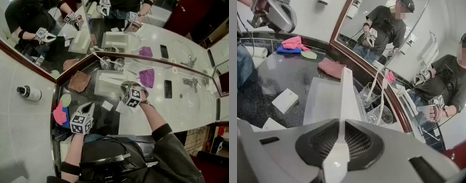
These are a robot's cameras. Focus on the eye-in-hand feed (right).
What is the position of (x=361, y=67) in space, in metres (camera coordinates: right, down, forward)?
(0.057, -0.137, 0.375)

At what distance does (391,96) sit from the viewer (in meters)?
0.272

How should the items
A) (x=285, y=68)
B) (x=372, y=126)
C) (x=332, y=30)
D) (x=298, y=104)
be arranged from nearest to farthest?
(x=372, y=126) < (x=298, y=104) < (x=285, y=68) < (x=332, y=30)

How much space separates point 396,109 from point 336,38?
0.510 meters

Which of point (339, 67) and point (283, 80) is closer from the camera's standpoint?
point (283, 80)

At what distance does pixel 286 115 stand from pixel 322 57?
1.356 ft

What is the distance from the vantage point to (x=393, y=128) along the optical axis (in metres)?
0.244

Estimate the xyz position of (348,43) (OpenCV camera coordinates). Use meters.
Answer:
(-0.010, -0.284, 0.349)

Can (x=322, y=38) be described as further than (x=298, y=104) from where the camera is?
Yes

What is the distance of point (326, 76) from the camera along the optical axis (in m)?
0.325

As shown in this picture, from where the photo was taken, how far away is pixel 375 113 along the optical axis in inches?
10.68

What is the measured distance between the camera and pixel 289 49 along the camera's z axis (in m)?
0.270

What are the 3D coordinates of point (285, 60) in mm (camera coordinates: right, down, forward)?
(-347, -154, 238)

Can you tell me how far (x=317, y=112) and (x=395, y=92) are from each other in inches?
11.71

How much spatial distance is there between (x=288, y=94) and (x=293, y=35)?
0.432m

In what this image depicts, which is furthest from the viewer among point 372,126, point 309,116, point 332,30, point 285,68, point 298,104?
point 332,30

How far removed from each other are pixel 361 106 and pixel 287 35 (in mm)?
623

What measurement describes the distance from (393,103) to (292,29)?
0.392m

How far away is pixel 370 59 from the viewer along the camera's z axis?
13.18 inches

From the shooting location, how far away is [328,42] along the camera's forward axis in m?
0.390

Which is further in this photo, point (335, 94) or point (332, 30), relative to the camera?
point (332, 30)

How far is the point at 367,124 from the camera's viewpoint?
93 millimetres

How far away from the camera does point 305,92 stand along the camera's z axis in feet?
0.738
